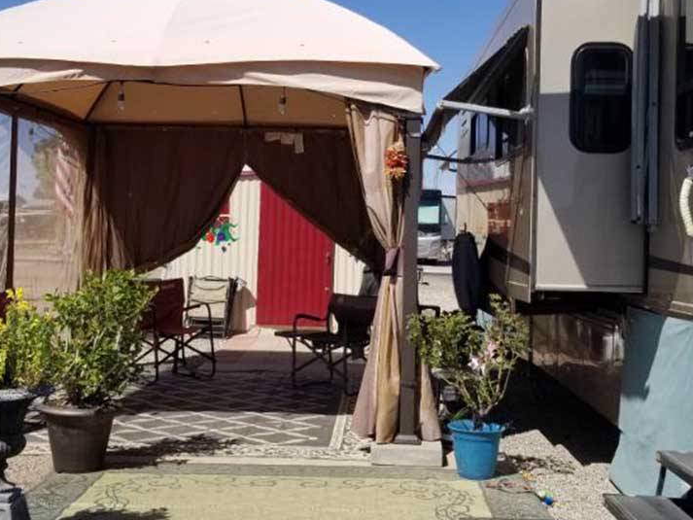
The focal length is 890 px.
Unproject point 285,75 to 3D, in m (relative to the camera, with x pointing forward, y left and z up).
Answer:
(5.31, 0.37, 1.10)

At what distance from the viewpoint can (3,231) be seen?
6.93 metres

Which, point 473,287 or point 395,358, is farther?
point 473,287

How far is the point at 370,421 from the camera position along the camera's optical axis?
5.50m

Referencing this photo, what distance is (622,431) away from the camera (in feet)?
15.7

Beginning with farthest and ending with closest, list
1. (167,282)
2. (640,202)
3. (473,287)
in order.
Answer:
(167,282), (473,287), (640,202)

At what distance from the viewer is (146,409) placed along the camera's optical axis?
7005mm

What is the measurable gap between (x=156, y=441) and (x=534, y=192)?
9.74ft

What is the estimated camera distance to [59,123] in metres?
7.53

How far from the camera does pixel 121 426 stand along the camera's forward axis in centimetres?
643

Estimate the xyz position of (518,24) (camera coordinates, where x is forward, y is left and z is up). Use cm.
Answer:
(556, -107, 147)

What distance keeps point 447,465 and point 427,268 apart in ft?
74.5

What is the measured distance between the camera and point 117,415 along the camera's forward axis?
680cm

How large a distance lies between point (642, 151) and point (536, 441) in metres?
2.51

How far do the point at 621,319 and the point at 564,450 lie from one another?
1439 mm

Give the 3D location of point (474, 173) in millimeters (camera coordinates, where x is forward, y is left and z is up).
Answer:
(7831, -1126, 760)

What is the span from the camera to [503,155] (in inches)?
246

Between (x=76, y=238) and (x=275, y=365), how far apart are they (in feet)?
8.14

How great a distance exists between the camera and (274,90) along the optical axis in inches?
288

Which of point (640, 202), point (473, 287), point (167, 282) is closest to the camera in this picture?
point (640, 202)

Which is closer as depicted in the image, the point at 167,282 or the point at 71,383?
the point at 71,383

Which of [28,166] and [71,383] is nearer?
[71,383]

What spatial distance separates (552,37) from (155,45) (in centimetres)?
234
